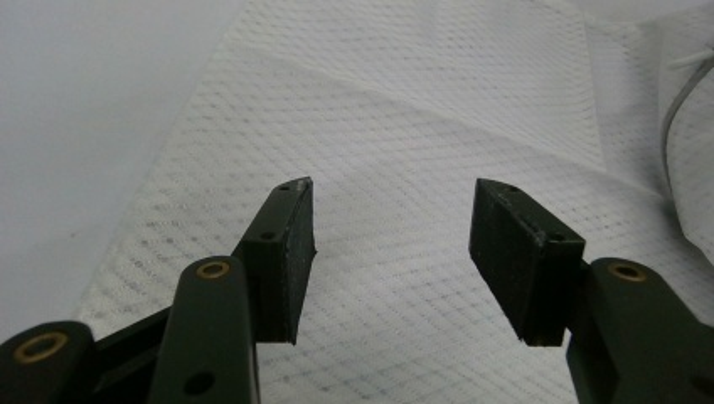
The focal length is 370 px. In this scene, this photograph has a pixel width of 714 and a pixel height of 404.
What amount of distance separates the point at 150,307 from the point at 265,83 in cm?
10.5

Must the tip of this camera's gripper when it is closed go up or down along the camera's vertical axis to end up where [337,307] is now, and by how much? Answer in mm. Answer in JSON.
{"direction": "down", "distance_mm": 33}

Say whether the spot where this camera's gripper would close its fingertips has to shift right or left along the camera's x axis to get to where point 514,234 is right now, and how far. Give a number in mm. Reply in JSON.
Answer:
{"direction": "right", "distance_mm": 25}

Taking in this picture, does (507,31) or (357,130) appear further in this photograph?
(507,31)

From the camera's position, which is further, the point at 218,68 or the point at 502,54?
the point at 502,54

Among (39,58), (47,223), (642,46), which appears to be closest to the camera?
(47,223)

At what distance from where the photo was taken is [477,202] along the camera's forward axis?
0.104 meters

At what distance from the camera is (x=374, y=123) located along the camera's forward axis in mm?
175

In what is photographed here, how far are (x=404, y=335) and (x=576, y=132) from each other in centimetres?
16.1

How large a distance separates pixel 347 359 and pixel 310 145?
0.088 meters

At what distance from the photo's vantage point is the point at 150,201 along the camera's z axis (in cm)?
13.4

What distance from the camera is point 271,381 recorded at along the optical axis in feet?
0.390

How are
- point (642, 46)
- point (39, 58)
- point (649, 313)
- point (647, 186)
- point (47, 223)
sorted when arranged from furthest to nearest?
point (642, 46) → point (647, 186) → point (39, 58) → point (47, 223) → point (649, 313)

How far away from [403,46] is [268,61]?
76mm

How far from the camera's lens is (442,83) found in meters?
0.197

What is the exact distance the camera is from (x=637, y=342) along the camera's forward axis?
0.055m

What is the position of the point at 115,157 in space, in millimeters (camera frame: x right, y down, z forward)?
(-91, -17, 137)

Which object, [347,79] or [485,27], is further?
[485,27]

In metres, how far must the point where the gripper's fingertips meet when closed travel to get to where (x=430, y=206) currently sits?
0.056

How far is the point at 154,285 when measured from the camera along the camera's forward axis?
0.123 meters

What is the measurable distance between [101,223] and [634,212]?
0.250 meters

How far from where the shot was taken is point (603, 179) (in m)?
0.201

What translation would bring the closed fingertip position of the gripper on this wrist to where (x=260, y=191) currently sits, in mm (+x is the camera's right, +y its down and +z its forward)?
(-49, -11, 33)

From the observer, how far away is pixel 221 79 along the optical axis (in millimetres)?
162

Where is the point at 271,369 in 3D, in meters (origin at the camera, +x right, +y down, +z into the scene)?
(-0.028, 0.056, 0.120)

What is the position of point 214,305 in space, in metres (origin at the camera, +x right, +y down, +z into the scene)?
(-0.024, 0.018, 0.062)

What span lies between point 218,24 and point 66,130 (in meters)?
0.082
